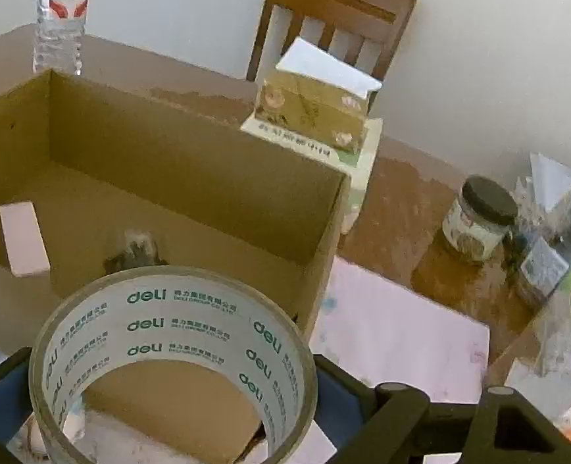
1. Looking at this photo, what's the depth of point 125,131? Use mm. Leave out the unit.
411
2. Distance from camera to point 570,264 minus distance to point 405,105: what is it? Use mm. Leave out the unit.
-857
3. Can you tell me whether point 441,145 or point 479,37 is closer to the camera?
point 479,37
